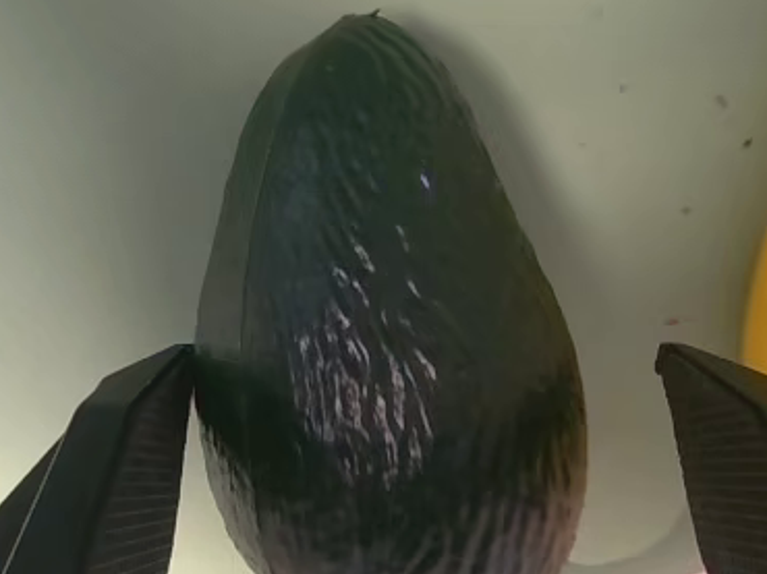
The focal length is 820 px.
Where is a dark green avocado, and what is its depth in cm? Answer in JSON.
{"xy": [392, 388], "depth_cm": 10.6}
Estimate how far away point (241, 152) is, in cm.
12.3
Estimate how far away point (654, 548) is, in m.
0.19
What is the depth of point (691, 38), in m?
0.15
